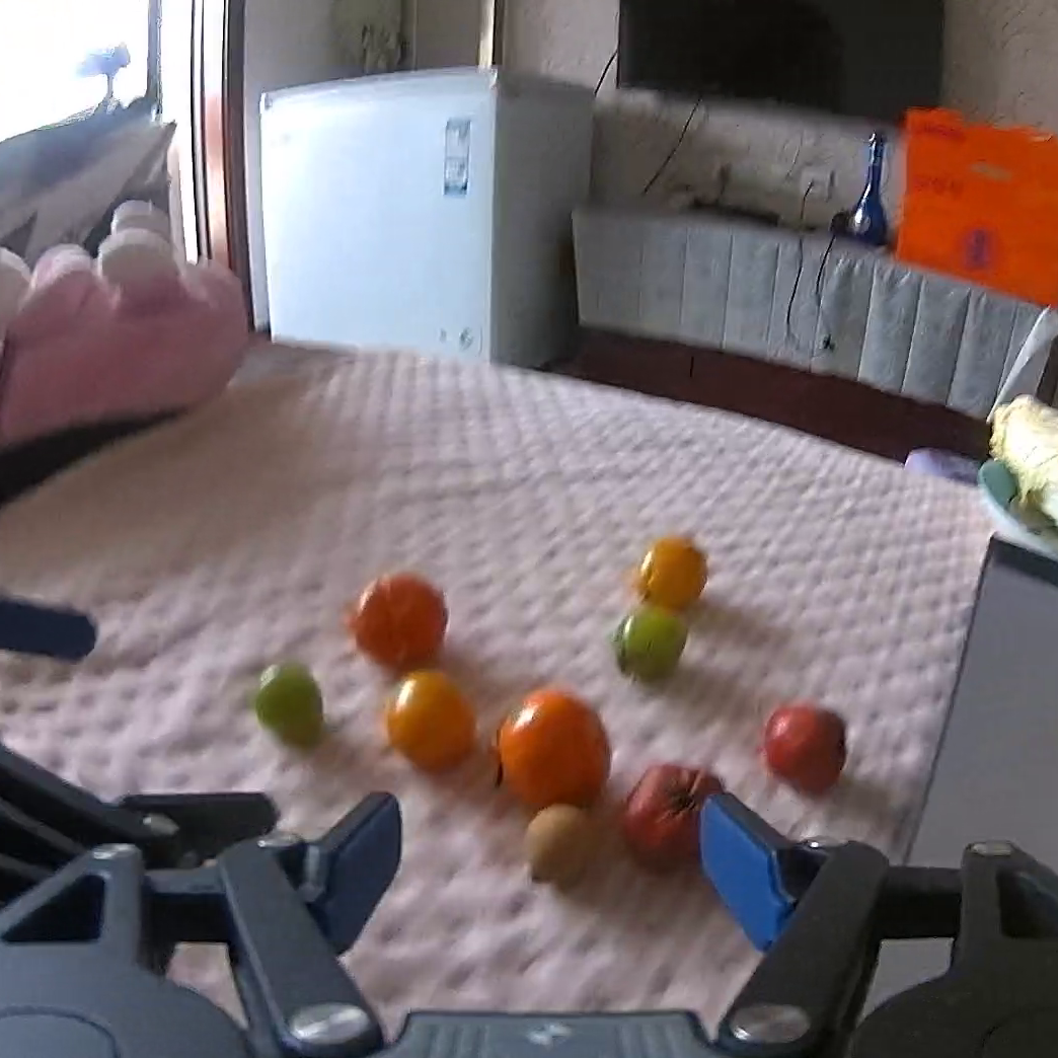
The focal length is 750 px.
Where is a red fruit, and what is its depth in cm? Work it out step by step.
Position in the image: (661, 812)
Edges: (648, 867), (685, 767)
Size in the image = √((685 − 648)² + (867 − 767)²) = 107 px
Physical size ≈ 3.2 cm
Distance from the camera = focal length × physical size ÷ size in the image = 750 × 3.2 ÷ 107 = 22.4 cm
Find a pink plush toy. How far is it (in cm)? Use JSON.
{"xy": [121, 335], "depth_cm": 44.9}
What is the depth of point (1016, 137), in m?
1.092
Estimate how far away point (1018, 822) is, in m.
0.237
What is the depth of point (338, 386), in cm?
59.3
